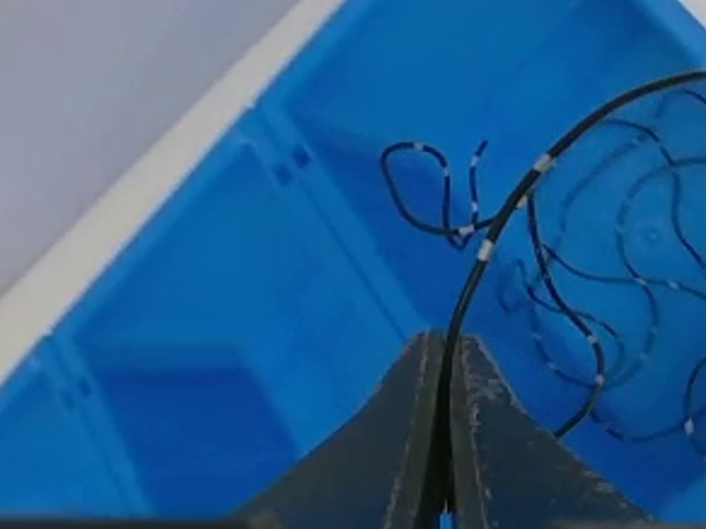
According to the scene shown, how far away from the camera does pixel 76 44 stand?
0.499m

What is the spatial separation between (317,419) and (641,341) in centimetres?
18.1

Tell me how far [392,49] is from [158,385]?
0.644 feet

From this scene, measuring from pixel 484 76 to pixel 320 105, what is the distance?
0.089 metres

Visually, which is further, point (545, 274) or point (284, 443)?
point (284, 443)

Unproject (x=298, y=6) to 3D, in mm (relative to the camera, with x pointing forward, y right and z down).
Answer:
(543, -30, -147)

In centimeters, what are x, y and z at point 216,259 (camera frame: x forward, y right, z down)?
(45.7, -6.4, -0.2)

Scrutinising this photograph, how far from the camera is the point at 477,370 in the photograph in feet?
0.406

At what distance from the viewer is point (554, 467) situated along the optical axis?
0.294 ft

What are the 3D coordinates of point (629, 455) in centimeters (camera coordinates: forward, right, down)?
(39.4, 11.7, 8.1)

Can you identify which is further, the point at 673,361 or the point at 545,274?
the point at 545,274

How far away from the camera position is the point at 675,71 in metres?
0.407

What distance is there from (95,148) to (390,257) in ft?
0.911

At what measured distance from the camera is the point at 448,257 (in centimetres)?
40.8

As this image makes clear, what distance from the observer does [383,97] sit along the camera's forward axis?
0.419m

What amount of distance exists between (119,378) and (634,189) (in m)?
0.251

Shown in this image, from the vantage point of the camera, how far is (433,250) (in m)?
0.403

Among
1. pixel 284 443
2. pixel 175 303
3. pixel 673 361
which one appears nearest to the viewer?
pixel 673 361

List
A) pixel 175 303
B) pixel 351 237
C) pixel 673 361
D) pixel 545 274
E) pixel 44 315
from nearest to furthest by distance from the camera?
pixel 351 237, pixel 673 361, pixel 545 274, pixel 175 303, pixel 44 315

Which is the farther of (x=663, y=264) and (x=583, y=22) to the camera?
(x=583, y=22)

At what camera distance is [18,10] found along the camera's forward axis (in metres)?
0.466

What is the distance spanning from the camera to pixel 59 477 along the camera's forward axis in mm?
545

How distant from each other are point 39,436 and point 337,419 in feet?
0.498
